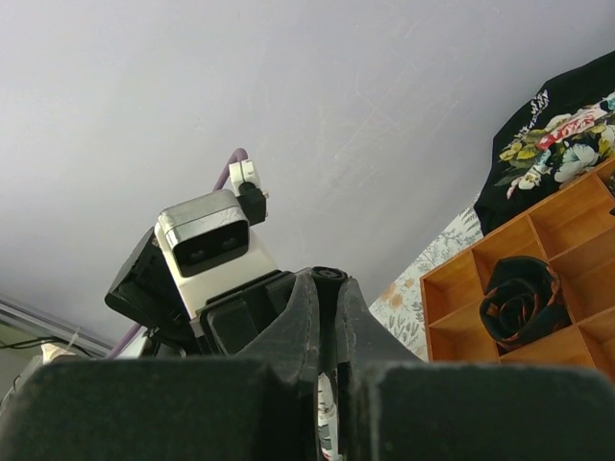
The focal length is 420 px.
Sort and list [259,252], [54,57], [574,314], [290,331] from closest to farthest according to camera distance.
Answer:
[290,331] < [259,252] < [574,314] < [54,57]

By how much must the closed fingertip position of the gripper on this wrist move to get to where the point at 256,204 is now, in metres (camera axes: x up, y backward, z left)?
(0.034, -0.090, 0.037)

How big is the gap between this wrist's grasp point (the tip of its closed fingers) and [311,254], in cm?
59.2

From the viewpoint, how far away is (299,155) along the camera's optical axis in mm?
660

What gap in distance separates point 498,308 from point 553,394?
0.463 metres

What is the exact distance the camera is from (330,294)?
0.124 m

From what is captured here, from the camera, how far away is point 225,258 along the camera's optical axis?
0.802 ft

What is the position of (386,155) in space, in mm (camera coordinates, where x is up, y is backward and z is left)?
(123, -675, -130)

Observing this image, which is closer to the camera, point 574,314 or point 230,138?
point 574,314

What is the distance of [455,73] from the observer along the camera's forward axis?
628mm

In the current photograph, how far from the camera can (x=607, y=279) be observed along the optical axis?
413mm

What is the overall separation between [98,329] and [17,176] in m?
0.292

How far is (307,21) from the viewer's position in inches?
22.73

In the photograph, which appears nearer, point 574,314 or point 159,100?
point 574,314

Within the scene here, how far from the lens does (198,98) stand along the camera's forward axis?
60.7 cm

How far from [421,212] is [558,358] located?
0.372 m

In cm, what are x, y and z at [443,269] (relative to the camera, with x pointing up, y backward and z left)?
(-5.4, -56.7, -18.9)

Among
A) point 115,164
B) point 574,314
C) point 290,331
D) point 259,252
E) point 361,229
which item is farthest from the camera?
point 361,229

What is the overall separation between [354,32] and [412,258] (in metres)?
0.402

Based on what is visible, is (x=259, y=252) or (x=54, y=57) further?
(x=54, y=57)

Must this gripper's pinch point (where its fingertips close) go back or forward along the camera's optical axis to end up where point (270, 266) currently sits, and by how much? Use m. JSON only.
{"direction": "forward", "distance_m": 0.110}

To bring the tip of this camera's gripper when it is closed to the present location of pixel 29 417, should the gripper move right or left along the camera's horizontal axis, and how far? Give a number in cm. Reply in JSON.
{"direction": "left", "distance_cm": 3.0}

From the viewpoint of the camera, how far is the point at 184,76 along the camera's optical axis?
59.2 cm

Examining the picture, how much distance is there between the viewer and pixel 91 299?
2.399 feet

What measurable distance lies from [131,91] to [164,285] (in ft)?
1.334

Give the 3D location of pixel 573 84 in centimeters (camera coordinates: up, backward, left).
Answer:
(21.0, -57.7, -38.4)

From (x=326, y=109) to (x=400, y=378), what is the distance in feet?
2.073
